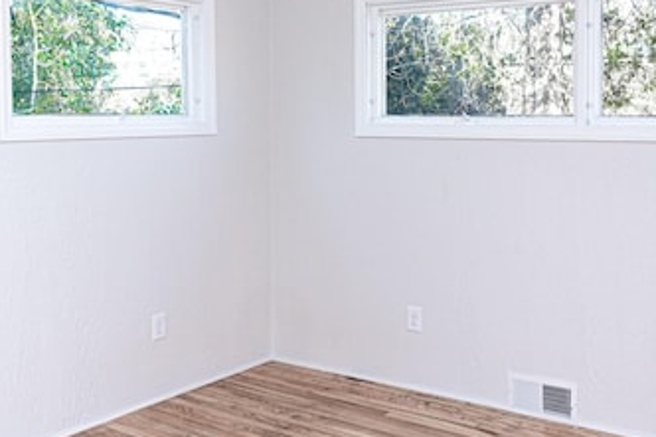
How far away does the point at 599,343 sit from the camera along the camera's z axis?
3712mm

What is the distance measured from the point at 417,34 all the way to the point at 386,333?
4.95 ft

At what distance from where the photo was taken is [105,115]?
384 cm

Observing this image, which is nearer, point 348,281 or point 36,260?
point 36,260

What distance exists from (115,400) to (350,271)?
1301mm

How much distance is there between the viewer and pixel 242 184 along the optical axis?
4.49 metres

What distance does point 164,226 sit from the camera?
4.06 m

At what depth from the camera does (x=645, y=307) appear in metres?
3.58

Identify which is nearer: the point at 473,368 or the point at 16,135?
the point at 16,135

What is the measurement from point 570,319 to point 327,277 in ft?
4.29

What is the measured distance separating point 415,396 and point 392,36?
1.78m

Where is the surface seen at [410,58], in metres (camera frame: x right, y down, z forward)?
(0.41, -0.81, 4.22)

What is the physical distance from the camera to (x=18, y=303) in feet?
11.3

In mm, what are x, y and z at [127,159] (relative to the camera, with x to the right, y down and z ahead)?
(-907, -272, 3851)

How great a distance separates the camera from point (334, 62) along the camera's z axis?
4349mm

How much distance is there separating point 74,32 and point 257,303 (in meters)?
1.77

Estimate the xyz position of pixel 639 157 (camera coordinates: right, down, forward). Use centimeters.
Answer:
(130, -26, 352)

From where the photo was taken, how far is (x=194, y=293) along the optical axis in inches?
168

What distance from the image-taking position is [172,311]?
415 cm

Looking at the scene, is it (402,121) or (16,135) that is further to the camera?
(402,121)

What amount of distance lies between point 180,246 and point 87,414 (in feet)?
2.83
